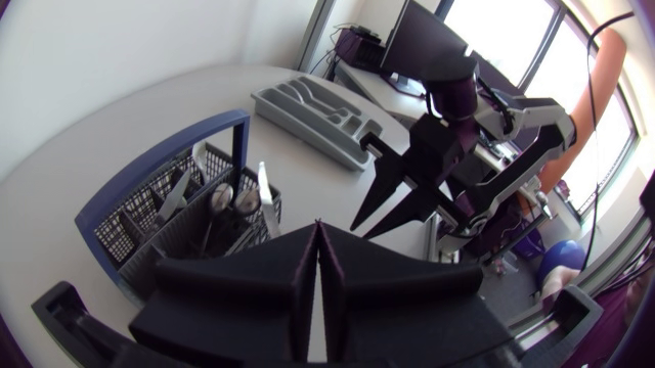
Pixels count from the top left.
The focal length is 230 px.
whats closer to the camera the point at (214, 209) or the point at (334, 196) The point at (214, 209), I think.
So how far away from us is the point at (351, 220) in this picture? Roughly 463 mm.
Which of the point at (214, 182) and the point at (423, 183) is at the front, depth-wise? I'd say the point at (423, 183).
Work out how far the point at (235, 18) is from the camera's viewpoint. 728 mm from the camera.
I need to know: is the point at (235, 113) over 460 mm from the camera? No
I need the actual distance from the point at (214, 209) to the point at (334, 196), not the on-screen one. That's roughly 285 mm.
